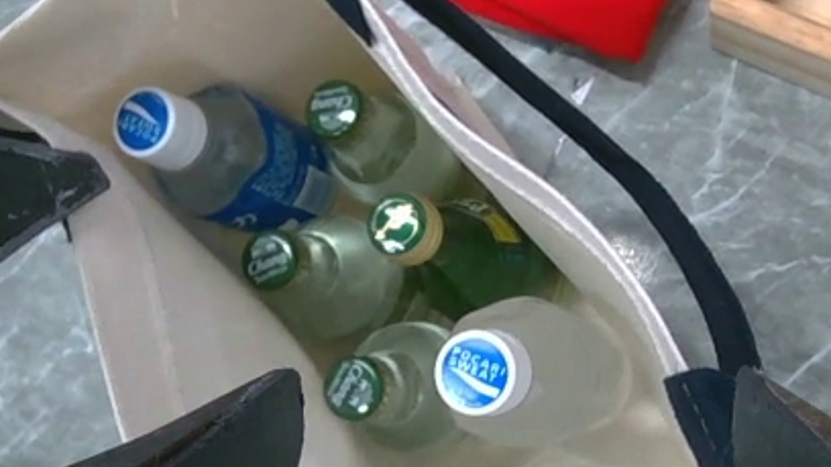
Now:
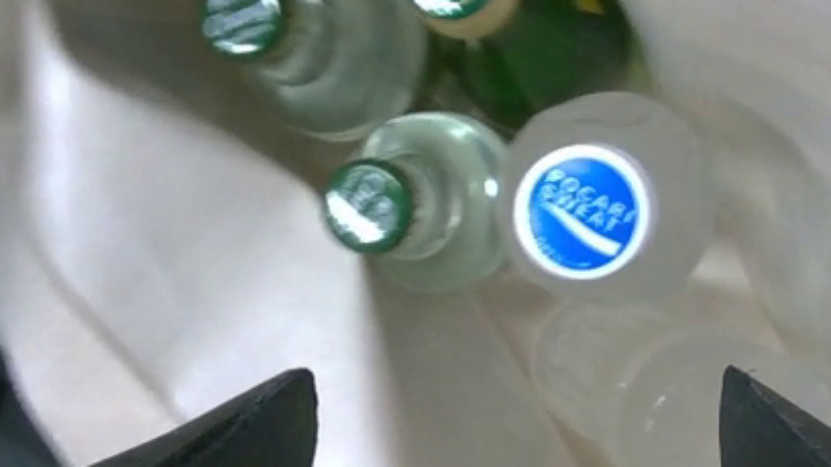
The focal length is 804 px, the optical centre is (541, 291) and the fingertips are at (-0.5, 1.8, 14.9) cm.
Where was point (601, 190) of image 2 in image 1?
[485, 356]
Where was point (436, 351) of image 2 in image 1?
out of view
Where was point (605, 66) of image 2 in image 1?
[527, 278]
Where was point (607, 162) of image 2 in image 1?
[488, 339]
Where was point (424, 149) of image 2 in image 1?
[392, 346]
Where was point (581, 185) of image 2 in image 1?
[472, 354]
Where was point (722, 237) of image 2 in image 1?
[644, 400]
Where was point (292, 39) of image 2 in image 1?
[303, 273]
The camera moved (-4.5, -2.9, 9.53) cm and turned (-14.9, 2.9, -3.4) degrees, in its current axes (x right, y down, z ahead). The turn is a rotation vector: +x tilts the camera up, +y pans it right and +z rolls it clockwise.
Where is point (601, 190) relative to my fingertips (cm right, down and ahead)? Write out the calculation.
Same point in image 1: (485, 356)
Lens distortion: small
Without the rotation = (485, 356) rotated by (14.9, -2.9, 3.4) degrees = (445, 140)
Shift in x = 445 − 601 = -156 px
Pixels from centre = 445 − 541 = -96 px
Depth = (focal length × move right − pixels from centre × move ahead) / shift = (804 × (-4.5) − (-96) × 9.53) / (-156) = (-3618 − (-914.88)) / (-156) = -2703.12 / (-156) = 17.3 cm
Right of the camera = (x − centre x) × depth / focal length = (601 − 541) × 17.3 / 804 = 1.3 cm
Down from the camera = (y − centre y) × depth / focal length = (190 − 291) × 17.3 / 804 = -2.2 cm
From the fingertips = (right, down, depth) − fingertips = (1.3, -2.2, 17.3) − (-0.5, 1.8, 14.9) = (1.8, -4.0, 2.4) cm
Would the fingertips close on that exact spot? no
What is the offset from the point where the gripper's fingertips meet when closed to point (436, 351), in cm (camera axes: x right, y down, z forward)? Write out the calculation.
Same point in image 1: out of view, so can't triangulate
Depth ≈ 31.0 cm
Right of the camera = (x − centre x) × depth / focal length = (436 − 541) × 31.0 / 804 = -4.0 cm
Down from the camera = (y − centre y) × depth / focal length = (351 − 291) × 31.0 / 804 = 2.3 cm
From the fingertips = (right, down, depth) − fingertips = (-4.0, 2.3, 31.0) − (-0.5, 1.8, 14.9) = (-3.5, 0.5, 16.1) cm
Would the fingertips close on that exact spot? no
